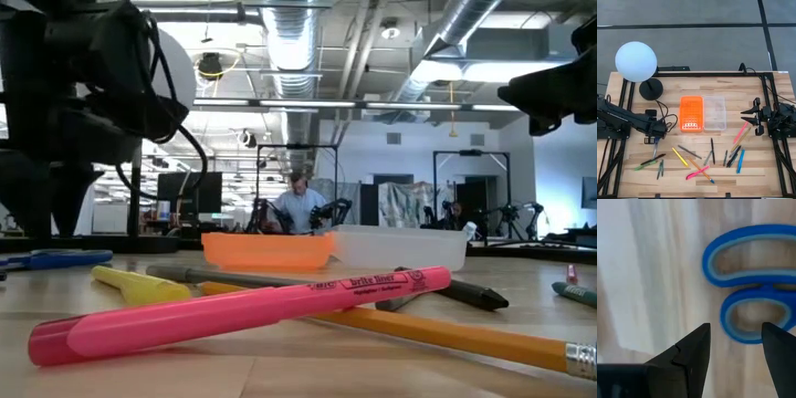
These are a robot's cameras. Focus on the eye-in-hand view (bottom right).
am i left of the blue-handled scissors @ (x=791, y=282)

Yes

